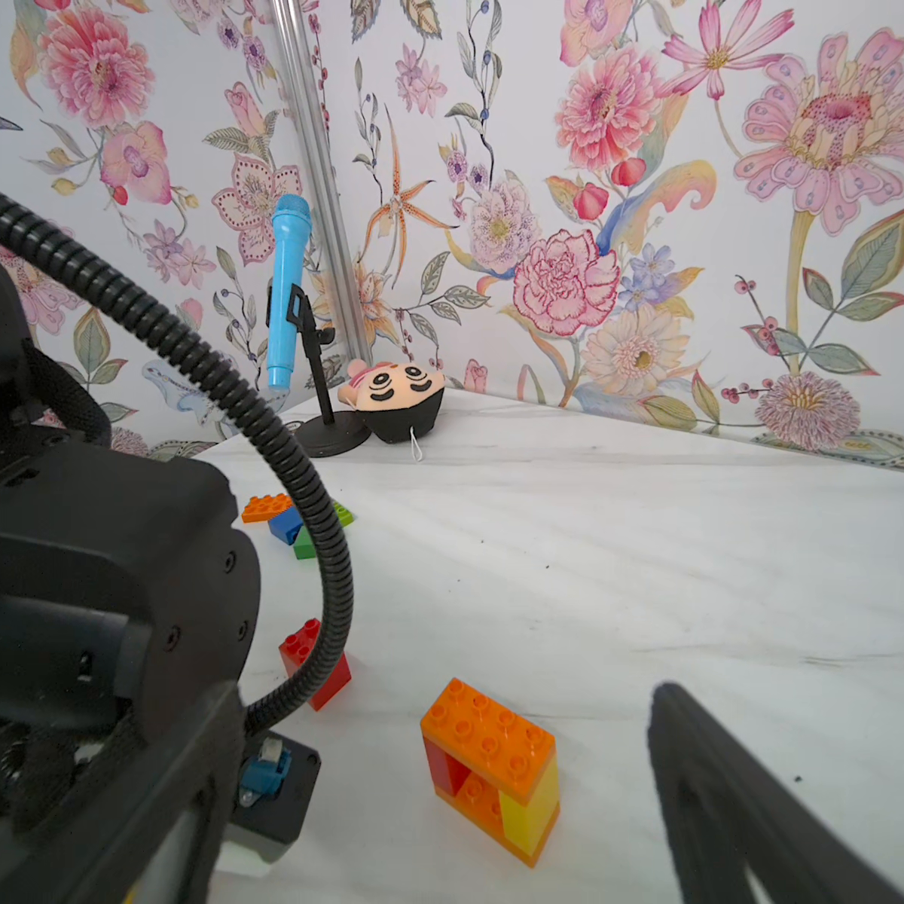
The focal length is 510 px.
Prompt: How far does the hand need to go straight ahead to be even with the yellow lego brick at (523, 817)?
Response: about 7.6 cm

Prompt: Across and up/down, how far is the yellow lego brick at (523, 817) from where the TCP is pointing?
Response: right 3.7 cm, down 17.1 cm

